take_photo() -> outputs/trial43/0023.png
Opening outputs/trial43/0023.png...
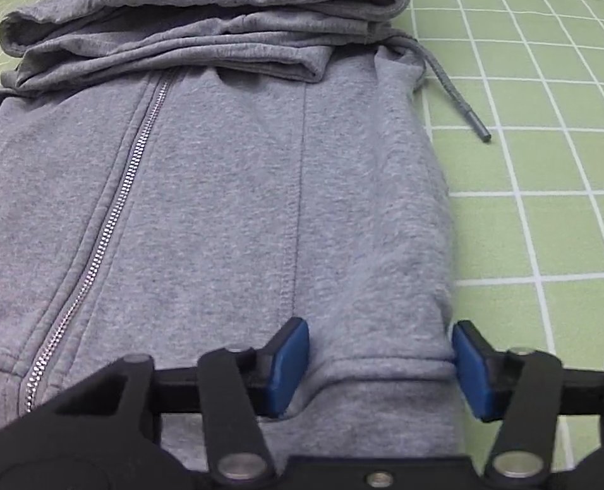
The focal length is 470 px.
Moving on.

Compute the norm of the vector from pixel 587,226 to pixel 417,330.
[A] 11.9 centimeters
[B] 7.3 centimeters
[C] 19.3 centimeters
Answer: [A]
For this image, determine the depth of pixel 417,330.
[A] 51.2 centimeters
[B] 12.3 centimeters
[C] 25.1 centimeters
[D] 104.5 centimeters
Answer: [B]
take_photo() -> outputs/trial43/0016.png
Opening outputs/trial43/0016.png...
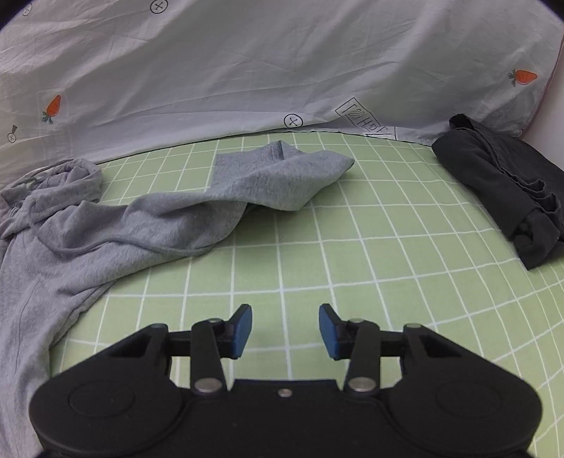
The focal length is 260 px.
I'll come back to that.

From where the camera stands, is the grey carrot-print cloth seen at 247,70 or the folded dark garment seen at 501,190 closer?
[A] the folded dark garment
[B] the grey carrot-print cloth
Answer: [A]
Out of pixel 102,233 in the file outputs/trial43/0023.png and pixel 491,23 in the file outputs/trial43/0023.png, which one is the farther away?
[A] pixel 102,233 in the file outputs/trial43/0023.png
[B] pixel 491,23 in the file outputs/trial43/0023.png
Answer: [B]
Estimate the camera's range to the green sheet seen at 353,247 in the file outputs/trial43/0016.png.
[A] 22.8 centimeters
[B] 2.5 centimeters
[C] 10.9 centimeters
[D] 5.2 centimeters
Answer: [A]
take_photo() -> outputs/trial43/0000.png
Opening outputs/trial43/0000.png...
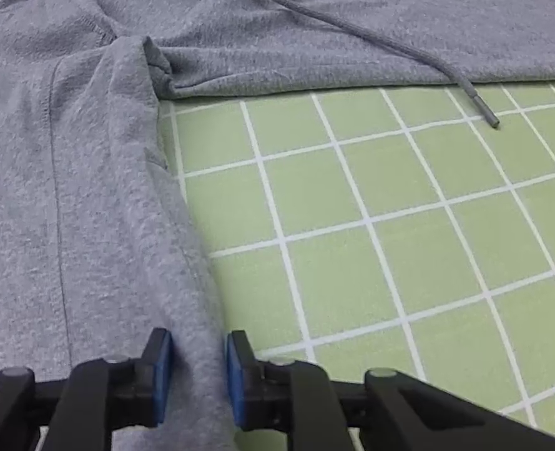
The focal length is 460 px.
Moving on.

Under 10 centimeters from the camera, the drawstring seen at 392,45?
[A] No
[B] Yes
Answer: [A]
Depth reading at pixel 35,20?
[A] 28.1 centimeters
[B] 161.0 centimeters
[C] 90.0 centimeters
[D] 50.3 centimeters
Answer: [A]
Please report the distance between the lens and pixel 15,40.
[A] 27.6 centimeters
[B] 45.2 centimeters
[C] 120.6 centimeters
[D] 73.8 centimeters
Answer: [A]
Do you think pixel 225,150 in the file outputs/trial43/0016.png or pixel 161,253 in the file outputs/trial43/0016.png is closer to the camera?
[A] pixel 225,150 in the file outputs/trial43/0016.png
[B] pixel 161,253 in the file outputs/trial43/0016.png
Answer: [B]
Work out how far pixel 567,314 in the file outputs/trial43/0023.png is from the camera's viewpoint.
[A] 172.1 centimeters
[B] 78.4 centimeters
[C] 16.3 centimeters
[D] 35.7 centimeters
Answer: [C]
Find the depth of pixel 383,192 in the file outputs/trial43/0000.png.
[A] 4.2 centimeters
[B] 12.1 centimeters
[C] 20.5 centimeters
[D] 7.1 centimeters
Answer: [C]
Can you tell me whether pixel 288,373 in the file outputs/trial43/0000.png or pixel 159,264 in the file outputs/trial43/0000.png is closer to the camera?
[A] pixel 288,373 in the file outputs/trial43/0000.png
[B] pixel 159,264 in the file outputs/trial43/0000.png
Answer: [A]
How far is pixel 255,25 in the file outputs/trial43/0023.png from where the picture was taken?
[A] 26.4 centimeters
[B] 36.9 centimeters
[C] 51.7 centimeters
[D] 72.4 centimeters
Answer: [A]
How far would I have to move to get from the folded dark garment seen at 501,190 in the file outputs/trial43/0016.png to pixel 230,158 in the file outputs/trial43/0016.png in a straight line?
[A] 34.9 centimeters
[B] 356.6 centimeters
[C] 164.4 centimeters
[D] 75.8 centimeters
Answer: [A]
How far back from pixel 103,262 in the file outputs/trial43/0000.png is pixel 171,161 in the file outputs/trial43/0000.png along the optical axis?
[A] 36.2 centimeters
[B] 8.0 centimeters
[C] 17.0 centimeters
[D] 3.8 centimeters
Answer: [D]
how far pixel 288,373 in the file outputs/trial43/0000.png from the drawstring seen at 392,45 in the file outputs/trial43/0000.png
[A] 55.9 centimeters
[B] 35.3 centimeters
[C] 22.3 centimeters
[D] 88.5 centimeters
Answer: [C]
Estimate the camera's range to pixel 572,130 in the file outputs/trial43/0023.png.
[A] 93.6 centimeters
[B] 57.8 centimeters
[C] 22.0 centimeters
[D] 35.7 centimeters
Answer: [C]
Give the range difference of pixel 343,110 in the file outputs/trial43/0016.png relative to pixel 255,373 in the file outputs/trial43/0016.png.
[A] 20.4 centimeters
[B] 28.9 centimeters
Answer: [A]
